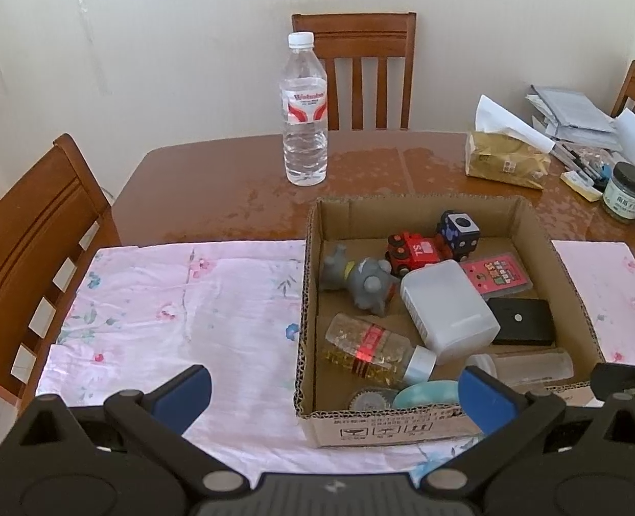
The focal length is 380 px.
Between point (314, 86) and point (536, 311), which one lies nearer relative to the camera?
point (536, 311)

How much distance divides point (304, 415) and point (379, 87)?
116.1 centimetres

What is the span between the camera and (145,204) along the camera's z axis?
0.562m

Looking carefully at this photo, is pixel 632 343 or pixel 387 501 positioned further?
pixel 632 343

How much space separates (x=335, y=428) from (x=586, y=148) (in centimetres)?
72.5

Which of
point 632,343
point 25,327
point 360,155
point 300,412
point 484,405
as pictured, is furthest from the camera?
point 360,155

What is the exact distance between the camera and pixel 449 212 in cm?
40.8

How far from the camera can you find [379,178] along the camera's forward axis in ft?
1.845

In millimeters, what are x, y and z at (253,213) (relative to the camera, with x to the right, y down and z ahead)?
(-88, -61, 520)

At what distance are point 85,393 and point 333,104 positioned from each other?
112.4 centimetres

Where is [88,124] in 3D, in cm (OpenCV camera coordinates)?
(-92.3, -54.6, 126.2)

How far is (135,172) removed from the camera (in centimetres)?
63.6

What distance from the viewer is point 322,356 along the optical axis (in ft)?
1.116

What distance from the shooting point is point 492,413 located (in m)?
0.100

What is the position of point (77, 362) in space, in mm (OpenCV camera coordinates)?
(-271, 113, 355)

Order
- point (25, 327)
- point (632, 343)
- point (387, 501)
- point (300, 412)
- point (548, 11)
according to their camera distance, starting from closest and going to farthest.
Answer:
point (387, 501), point (300, 412), point (632, 343), point (25, 327), point (548, 11)

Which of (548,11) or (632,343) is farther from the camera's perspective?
(548,11)

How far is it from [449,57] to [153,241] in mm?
1134

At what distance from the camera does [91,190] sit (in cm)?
55.0

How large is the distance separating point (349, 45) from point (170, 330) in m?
1.052

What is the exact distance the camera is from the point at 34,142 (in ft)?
4.209

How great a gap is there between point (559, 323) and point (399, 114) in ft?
3.516

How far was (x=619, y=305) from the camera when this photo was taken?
1.185ft
